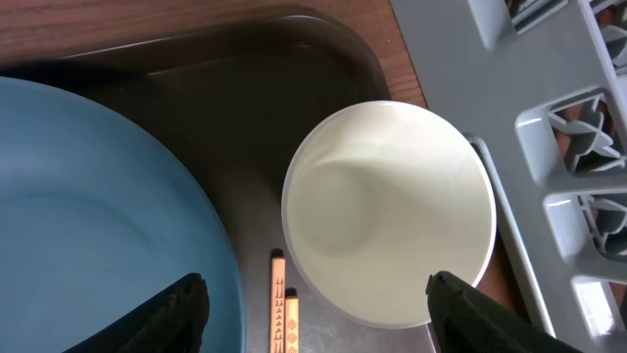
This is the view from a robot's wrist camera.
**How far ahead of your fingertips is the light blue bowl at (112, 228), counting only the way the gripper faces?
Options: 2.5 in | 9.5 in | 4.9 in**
2.5 in

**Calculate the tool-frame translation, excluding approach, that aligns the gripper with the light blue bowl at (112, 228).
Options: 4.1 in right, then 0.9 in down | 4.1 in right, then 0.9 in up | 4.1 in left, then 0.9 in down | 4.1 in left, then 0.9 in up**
4.1 in left, then 0.9 in down

